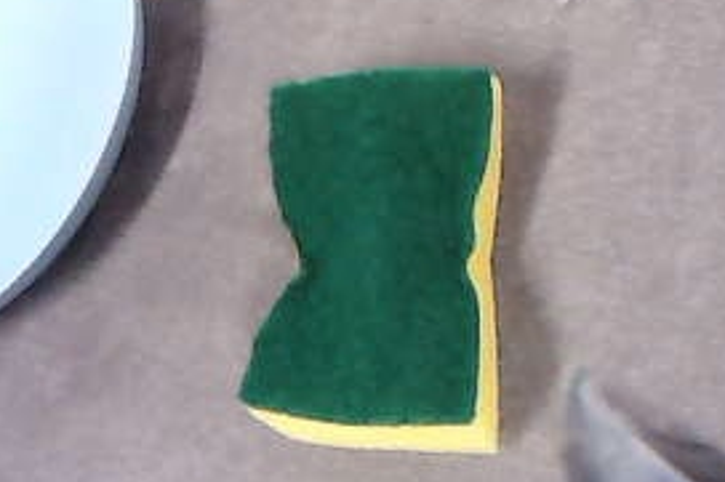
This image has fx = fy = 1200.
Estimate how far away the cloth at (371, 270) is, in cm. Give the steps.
Actual size ≈ 10.3 cm
Edge pixels: (370, 447), (373, 69)
Apparent size = sqrt((373 - 370)^2 + (447 - 69)^2) = 378 px
Distance from the camera = focal length * actual size / apparent size = 1200 * 10.3 / 378 = 32.7 cm
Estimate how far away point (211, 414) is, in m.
0.368
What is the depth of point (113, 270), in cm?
40.2
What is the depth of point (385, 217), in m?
0.322
